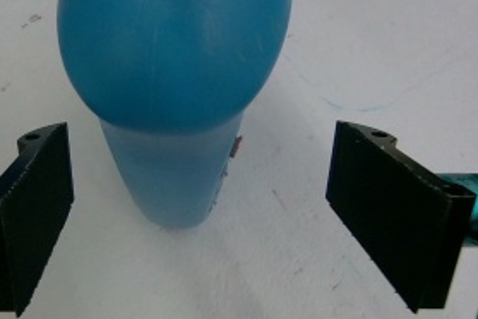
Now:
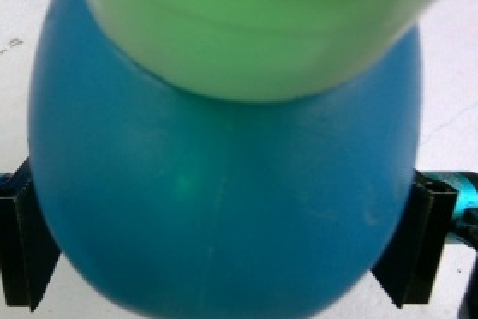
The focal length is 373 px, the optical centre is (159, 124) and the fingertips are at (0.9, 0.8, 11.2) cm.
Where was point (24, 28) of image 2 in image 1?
[42, 6]
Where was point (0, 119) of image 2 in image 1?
[23, 82]
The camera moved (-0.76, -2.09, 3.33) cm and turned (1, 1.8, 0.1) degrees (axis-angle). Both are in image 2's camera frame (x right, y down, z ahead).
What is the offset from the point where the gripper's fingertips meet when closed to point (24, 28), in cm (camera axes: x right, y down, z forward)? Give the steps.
Match in image 1: (42, 6)
Lens distortion: small
Without the rotation = (42, 6) rotated by (-1, -1.8, -0.1) degrees = (29, 12)
Disparity in y = 12 − 28 = -16 px
Pixels from centre = 12 − 124 = -112 px
Depth = (focal length × move down − pixels from centre × move ahead) ÷ disparity = (373 × (-2.09) − (-112) × 3.33) ÷ (-16) = (-779.57 − (-372.96)) ÷ (-16) = -406.61 ÷ (-16) = 25.4 cm
Right of the camera = (x − centre x) × depth ÷ focal length = (24 − 159) × 25.4 ÷ 373 = -9.2 cm
Down from the camera = (y − centre y) × depth ÷ focal length = (28 − 124) × 25.4 ÷ 373 = -6.5 cm
Offset = (right, down, depth) − fingertips = (-9.2, -6.5, 25.4) − (0.9, 0.8, 11.2) = (-10.1, -7.3, 14.2) cm
Would closing now pinch that exact spot? no
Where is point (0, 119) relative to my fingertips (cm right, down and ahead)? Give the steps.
Match in image 1: (23, 82)
Lens distortion: small
Without the rotation = (23, 82) rotated by (-1, -1.8, -0.1) degrees = (10, 88)
Disparity in y = 88 − 119 = -31 px
Pixels from centre = 88 − 124 = -36 px
Depth = (focal length × move down − pixels from centre × move ahead) ÷ disparity = (373 × (-2.09) − (-36) × 3.33) ÷ (-31) = (-779.57 − (-119.88)) ÷ (-31) = -659.69 ÷ (-31) = 21.3 cm
Right of the camera = (x − centre x) × depth ÷ focal length = (0 − 159) × 21.3 ÷ 373 = -9.1 cm
Down from the camera = (y − centre y) × depth ÷ focal length = (119 − 124) × 21.3 ÷ 373 = -0.3 cm
Offset = (right, down, depth) − fingertips = (-9.1, -0.3, 21.3) − (0.9, 0.8, 11.2) = (-10.0, -1.1, 10.1) cm
Would closing now pinch that exact spot? no
